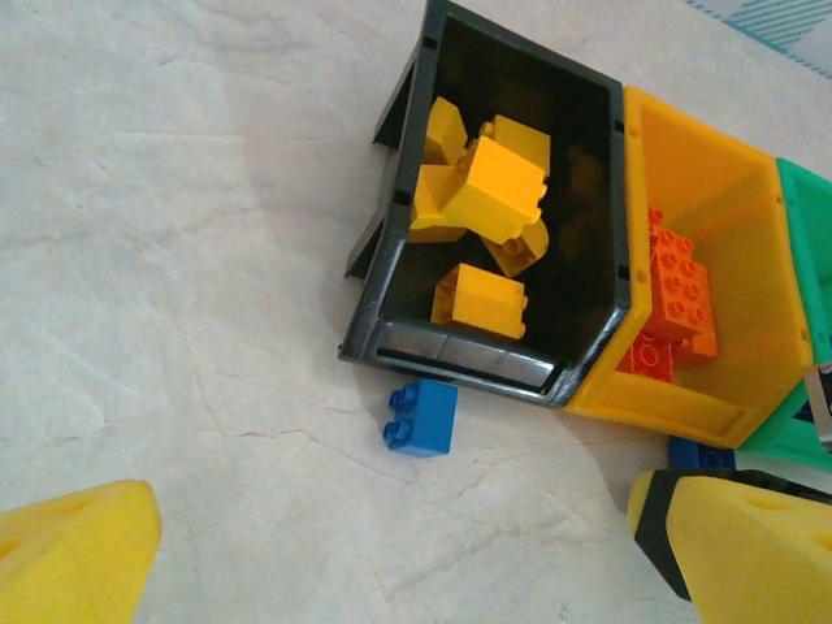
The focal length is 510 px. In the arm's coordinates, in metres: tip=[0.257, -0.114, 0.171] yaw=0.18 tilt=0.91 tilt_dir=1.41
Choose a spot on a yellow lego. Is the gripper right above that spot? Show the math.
Yellow lego: at (475, 298)
Spot straight below the gripper: (275, 514)
Offset right in the picture ~ 0.085 m
Offset up in the picture ~ 0.102 m
Picture right, in the arm's axes = (cos(yaw), sin(yaw)) = (cos(0.18), sin(0.18)) = (0.984, 0.179)
Picture up, in the arm's axes = (-sin(yaw), cos(yaw)) = (-0.179, 0.984)
Move = offset right * picture right + offset up * picture up = 0.085 * (0.984, 0.179) + 0.102 * (-0.179, 0.984) = (0.065, 0.116) m
Target = tip + move = (0.257, -0.114) + (0.065, 0.116) = (0.322, 0.002) m
Length of the move = sqrt(0.065**2 + 0.116**2) = 0.133 m
Lined up (within 0.02 m)? 0.133 >= 0.02, so no
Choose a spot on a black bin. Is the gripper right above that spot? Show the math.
Black bin: at (469, 61)
Spot straight below the gripper: (275, 514)
Offset right in the picture ~ 0.073 m
Offset up in the picture ~ 0.227 m
Picture right, in the arm's axes = (cos(yaw), sin(yaw)) = (cos(0.18), sin(0.18)) = (0.984, 0.179)
Picture up, in the arm's axes = (-sin(yaw), cos(yaw)) = (-0.179, 0.984)
Move = offset right * picture right + offset up * picture up = 0.073 * (0.984, 0.179) + 0.227 * (-0.179, 0.984) = (0.031, 0.236) m
Target = tip + move = (0.257, -0.114) + (0.031, 0.236) = (0.288, 0.122) m
Length of the move = sqrt(0.031**2 + 0.236**2) = 0.238 m
Lined up (within 0.02 m)? 0.238 >= 0.02, so no
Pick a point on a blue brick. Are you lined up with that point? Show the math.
Blue brick: at (420, 432)
Spot straight below the gripper: (275, 514)
Offset right in the picture ~ 0.056 m
Offset up in the picture ~ 0.035 m
Picture right, in the arm's axes = (cos(yaw), sin(yaw)) = (cos(0.18), sin(0.18)) = (0.984, 0.179)
Picture up, in the arm's axes = (-sin(yaw), cos(yaw)) = (-0.179, 0.984)
Move = offset right * picture right + offset up * picture up = 0.056 * (0.984, 0.179) + 0.035 * (-0.179, 0.984) = (0.049, 0.044) m
Target = tip + move = (0.257, -0.114) + (0.049, 0.044) = (0.306, -0.070) m
Length of the move = sqrt(0.049**2 + 0.044**2) = 0.066 m
Lined up (within 0.02 m)? 0.066 >= 0.02, so no
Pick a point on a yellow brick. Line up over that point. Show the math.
Yellow brick: at (527, 142)
Spot straight below the gripper: (275, 514)
Offset right in the picture ~ 0.123 m
Offset up in the picture ~ 0.206 m
Picture right, in the arm's axes = (cos(yaw), sin(yaw)) = (cos(0.18), sin(0.18)) = (0.984, 0.179)
Picture up, in the arm's axes = (-sin(yaw), cos(yaw)) = (-0.179, 0.984)
Move = offset right * picture right + offset up * picture up = 0.123 * (0.984, 0.179) + 0.206 * (-0.179, 0.984) = (0.084, 0.225) m
Target = tip + move = (0.257, -0.114) + (0.084, 0.225) = (0.341, 0.111) m
Length of the move = sqrt(0.084**2 + 0.225**2) = 0.240 m
Lined up before the move (within 0.02 m)? 0.240 >= 0.02, so no
